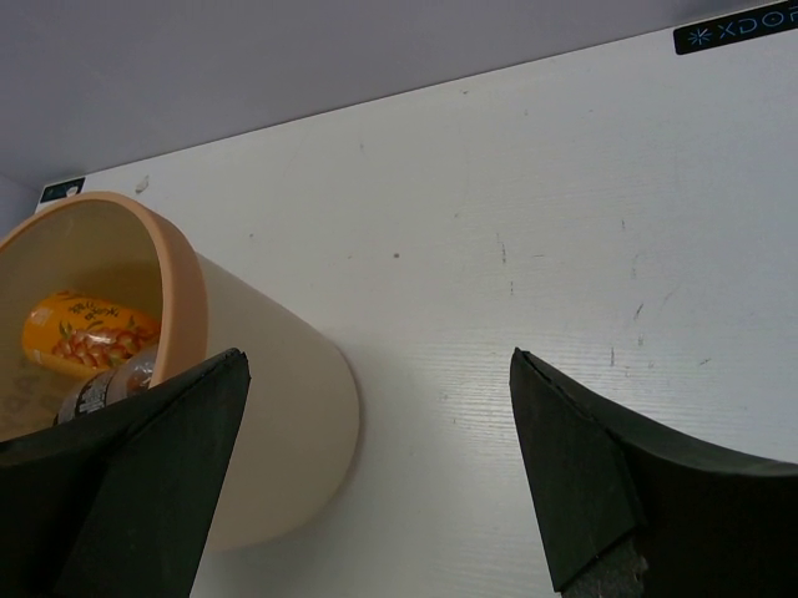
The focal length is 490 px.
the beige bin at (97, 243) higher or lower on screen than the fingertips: higher
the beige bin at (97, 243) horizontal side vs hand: left
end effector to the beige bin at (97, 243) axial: 17.9 cm
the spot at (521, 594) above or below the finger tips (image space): below
